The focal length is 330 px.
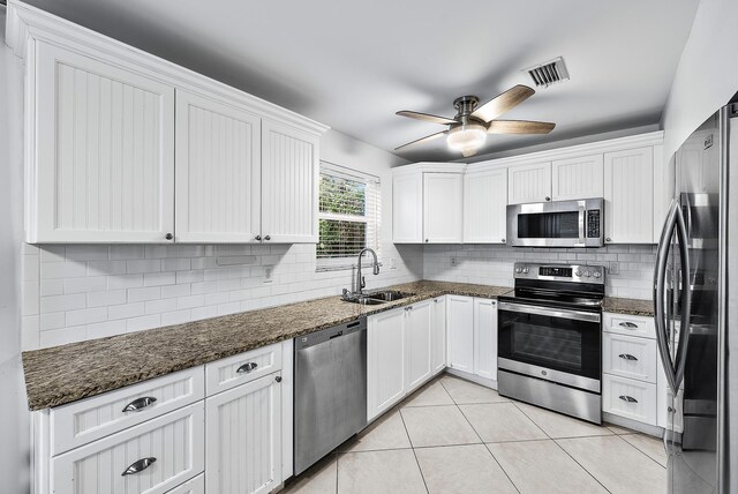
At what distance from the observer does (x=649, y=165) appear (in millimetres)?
2729

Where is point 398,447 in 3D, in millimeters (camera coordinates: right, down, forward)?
(211, 1438, 2352)

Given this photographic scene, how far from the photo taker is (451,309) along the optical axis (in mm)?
3461

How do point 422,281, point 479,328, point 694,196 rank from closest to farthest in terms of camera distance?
1. point 694,196
2. point 479,328
3. point 422,281

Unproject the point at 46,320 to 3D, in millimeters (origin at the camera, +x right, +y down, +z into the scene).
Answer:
(-1538, 349, 1562)

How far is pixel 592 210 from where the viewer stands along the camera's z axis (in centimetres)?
290

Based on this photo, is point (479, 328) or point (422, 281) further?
point (422, 281)

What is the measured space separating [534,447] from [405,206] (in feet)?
8.34

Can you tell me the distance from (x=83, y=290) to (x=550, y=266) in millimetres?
3740

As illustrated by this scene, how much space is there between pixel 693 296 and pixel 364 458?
2037 mm

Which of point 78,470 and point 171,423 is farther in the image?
point 171,423

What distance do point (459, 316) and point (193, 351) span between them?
2.58 m

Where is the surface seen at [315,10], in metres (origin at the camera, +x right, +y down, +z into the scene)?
(-0.26, -1.14, 1.59)

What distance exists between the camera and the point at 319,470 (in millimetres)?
2104

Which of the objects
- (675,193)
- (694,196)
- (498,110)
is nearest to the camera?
(694,196)

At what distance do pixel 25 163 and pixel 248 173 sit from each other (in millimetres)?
975

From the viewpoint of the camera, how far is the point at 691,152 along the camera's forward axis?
3.68 feet

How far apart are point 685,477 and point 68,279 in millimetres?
2736

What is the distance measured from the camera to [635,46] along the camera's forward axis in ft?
6.07

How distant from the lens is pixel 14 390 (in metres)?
1.55

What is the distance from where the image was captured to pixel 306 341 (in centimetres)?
196

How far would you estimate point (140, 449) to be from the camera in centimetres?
130

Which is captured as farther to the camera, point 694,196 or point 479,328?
point 479,328
